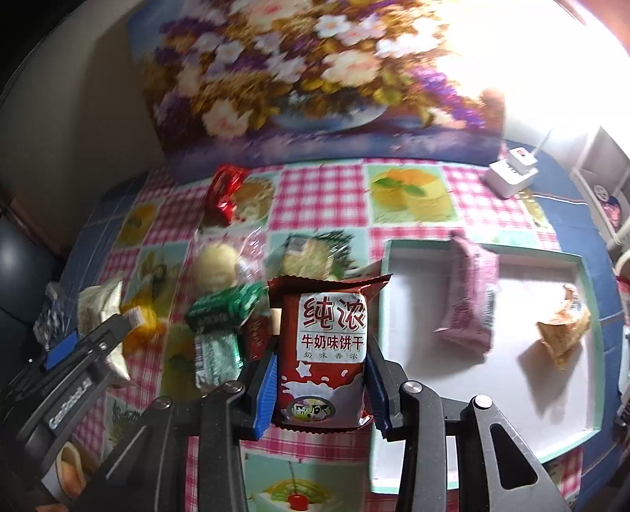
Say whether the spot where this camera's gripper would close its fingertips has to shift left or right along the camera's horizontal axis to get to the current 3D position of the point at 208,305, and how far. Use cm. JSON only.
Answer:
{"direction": "left", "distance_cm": 11.0}

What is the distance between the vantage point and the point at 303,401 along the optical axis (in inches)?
3.69

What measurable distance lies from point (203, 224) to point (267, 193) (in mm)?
107

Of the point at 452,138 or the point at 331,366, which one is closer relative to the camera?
the point at 331,366

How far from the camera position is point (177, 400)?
0.215 m

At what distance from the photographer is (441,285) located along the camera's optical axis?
8.98 inches

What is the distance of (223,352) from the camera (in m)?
0.208

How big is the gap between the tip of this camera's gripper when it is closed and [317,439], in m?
0.123

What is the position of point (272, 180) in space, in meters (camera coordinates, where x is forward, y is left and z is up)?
(0.346, 0.071, 0.148)

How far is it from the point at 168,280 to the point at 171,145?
257 mm

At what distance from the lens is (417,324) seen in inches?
8.48

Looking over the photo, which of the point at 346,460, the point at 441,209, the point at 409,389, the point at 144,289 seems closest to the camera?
the point at 409,389

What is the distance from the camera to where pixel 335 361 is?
96mm

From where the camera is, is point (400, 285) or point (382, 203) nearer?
point (400, 285)

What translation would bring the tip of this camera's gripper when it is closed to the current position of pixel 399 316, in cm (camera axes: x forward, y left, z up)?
(9.4, -7.6, -0.1)

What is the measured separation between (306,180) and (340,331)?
28.6 centimetres

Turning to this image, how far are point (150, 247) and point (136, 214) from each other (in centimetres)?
14.8

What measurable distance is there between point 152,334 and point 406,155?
439mm

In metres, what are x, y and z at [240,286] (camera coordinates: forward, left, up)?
(0.234, 0.079, -0.009)

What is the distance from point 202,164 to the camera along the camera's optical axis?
0.366 metres

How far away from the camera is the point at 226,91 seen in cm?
26.6

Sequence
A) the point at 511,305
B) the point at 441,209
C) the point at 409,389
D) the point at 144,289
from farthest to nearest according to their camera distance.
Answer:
the point at 144,289 > the point at 441,209 > the point at 511,305 > the point at 409,389

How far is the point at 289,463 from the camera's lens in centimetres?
17.5

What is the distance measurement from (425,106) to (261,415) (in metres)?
0.386

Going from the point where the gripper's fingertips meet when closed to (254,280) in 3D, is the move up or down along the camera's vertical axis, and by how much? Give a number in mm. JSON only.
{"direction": "up", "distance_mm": 33}

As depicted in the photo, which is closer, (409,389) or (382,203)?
(409,389)

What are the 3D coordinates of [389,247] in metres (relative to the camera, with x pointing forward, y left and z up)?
(0.230, -0.069, 0.029)
